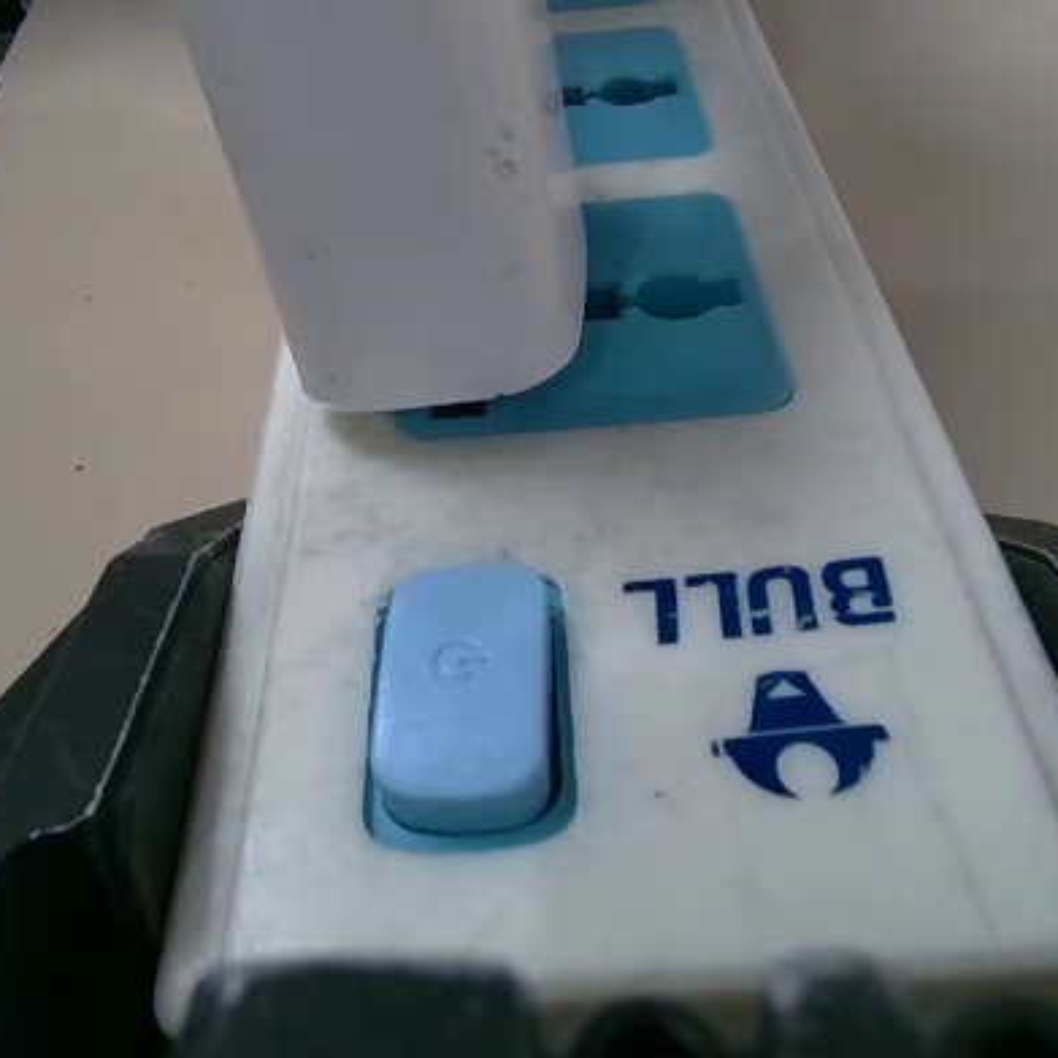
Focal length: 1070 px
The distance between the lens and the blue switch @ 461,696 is 7cm.
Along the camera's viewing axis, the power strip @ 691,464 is 8cm out.
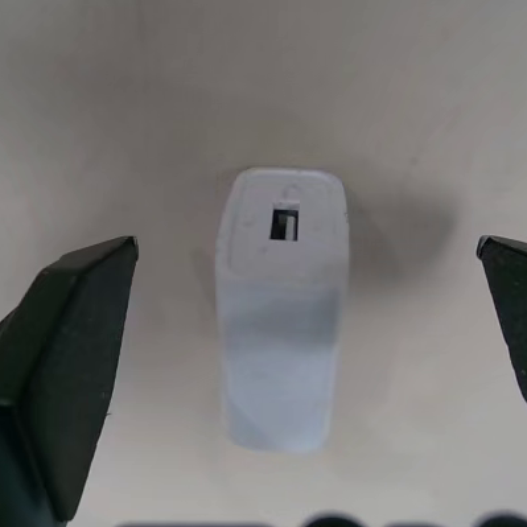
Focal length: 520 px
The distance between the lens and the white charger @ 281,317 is 9cm.
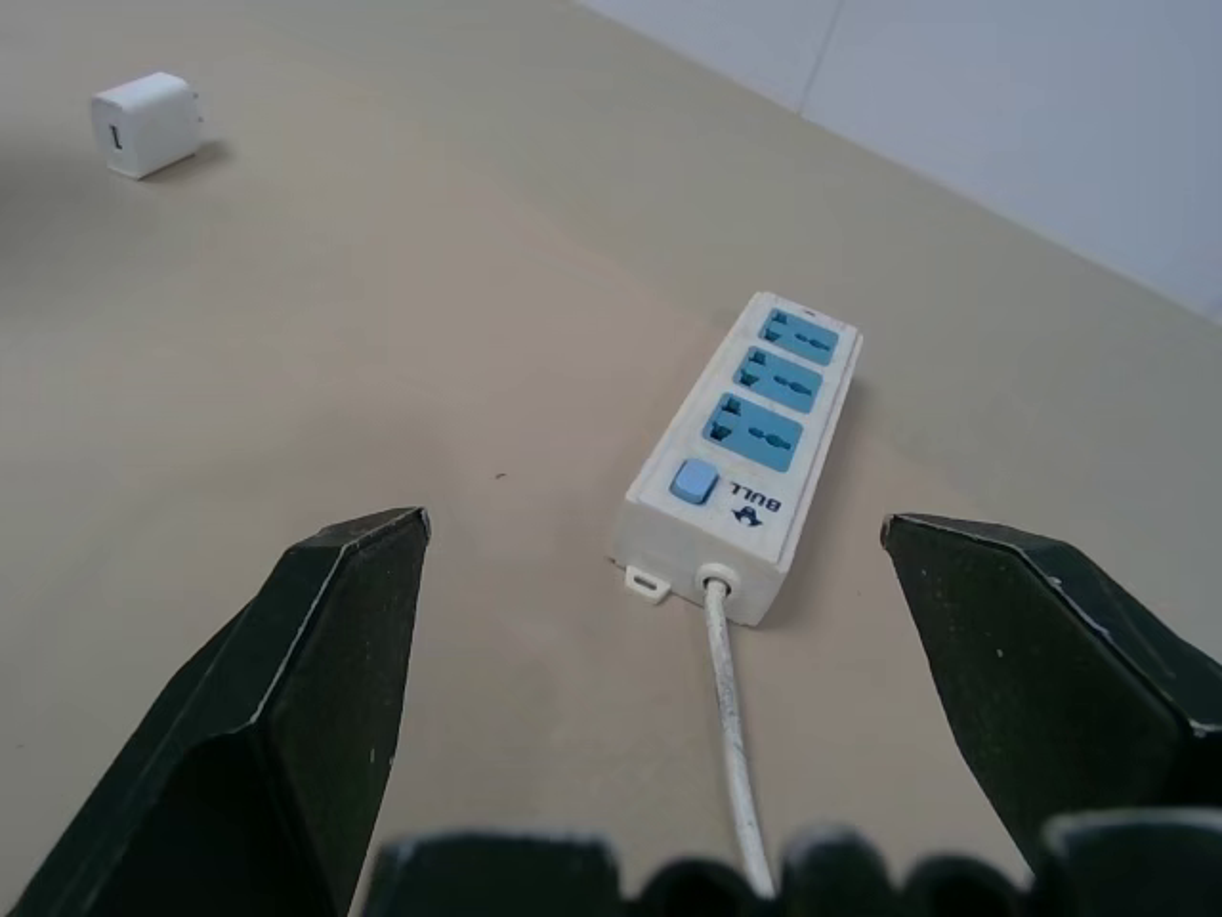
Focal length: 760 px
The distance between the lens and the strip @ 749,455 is 26cm.
